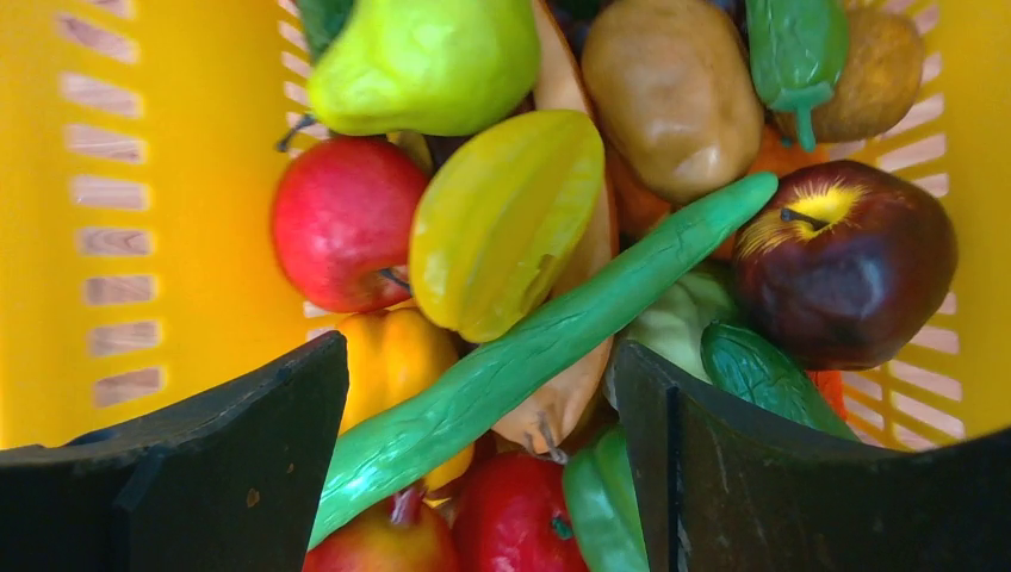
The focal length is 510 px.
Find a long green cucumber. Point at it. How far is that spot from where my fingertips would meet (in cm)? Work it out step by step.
Where the fingertips would meet: pixel (479, 345), depth ≈ 14.9 cm
Long green cucumber: pixel (409, 440), depth ≈ 18.2 cm
Ahead = object depth - fingertip depth = 18.2 - 14.9 = 3.3 cm
Right of the fingertips ≈ -2.6 cm
Down from the fingertips ≈ 3.8 cm
Straight-line distance = √(ahead² + right² + down²) = √(3.3² + (-2.6)² + 3.8²) = 5.7 cm
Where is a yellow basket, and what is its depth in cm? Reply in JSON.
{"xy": [153, 94], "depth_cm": 17.7}
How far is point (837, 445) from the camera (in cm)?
7.2
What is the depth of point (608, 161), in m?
0.224
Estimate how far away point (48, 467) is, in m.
0.051
